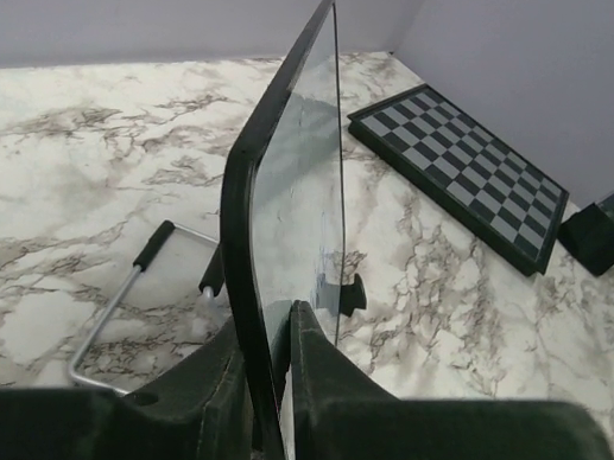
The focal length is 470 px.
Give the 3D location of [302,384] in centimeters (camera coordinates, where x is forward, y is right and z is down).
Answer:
(8.1, -0.1, 2.7)

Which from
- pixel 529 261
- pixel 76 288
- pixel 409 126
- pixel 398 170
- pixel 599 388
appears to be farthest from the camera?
pixel 409 126

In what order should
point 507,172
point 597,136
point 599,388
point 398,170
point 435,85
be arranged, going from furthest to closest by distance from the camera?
point 435,85 > point 597,136 > point 507,172 > point 398,170 > point 599,388

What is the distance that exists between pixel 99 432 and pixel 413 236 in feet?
1.683

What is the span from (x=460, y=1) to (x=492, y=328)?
27.45 inches

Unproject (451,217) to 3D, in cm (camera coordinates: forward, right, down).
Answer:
(60.4, 18.6, -1.6)

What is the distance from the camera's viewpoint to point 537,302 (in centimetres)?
55.5

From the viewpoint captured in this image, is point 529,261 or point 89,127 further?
point 529,261

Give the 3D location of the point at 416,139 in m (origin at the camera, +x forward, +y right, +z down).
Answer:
(0.669, 0.154, -0.128)

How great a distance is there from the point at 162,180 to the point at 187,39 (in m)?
0.244

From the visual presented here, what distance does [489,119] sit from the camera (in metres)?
0.939

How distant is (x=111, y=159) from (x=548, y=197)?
2.126 feet

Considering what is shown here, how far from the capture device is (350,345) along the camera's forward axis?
377 millimetres

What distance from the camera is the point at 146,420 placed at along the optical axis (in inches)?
1.59

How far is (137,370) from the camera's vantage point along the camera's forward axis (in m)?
0.283

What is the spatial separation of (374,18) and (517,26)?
26.1 centimetres

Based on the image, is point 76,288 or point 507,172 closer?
point 76,288

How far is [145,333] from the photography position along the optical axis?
30.3 centimetres

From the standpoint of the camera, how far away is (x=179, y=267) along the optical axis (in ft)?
1.162

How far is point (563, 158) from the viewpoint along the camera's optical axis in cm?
88.2

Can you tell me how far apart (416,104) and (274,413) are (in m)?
0.723

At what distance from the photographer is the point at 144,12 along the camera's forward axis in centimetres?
50.0

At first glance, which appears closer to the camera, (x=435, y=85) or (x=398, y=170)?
(x=398, y=170)
